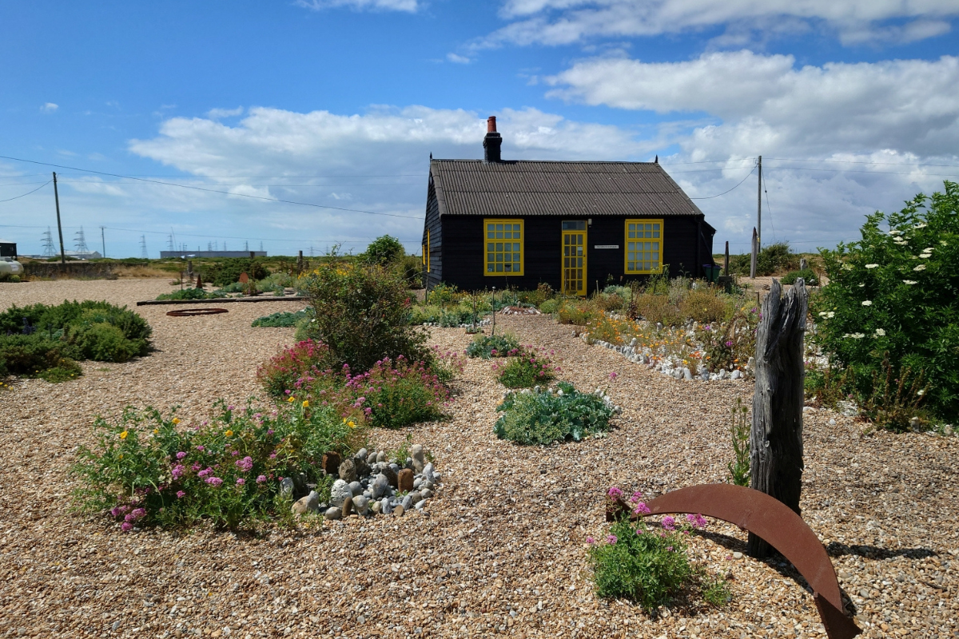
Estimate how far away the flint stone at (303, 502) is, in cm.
396.7
